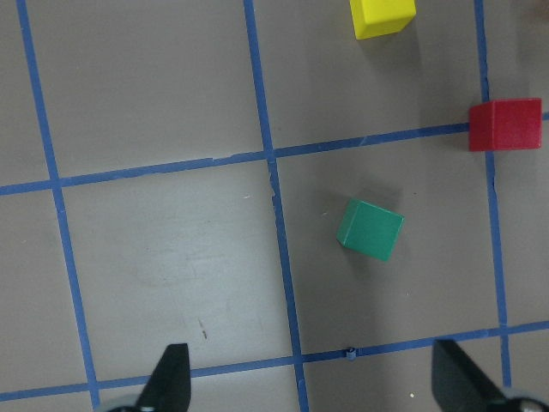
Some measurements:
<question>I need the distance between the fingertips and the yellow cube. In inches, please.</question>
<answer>Approx. 13.1 inches</answer>
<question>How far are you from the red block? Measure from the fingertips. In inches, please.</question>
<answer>Approx. 13.2 inches</answer>
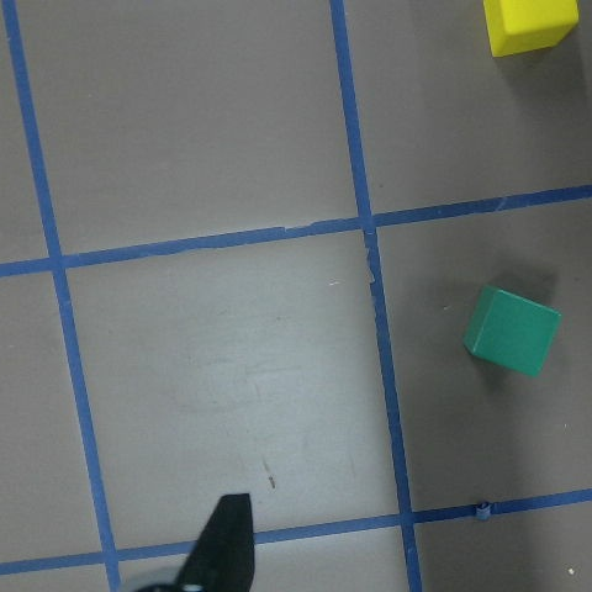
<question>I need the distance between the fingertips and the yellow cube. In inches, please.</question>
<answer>Approx. 13.0 inches</answer>
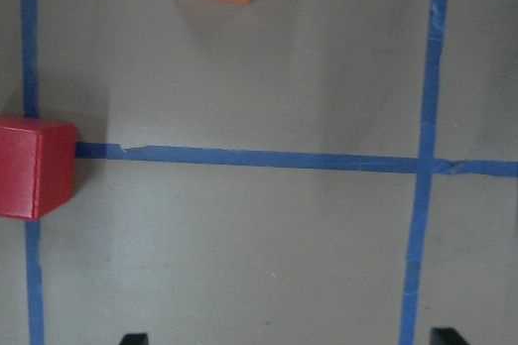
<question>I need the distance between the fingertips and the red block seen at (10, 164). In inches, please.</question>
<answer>Approx. 6.8 inches</answer>
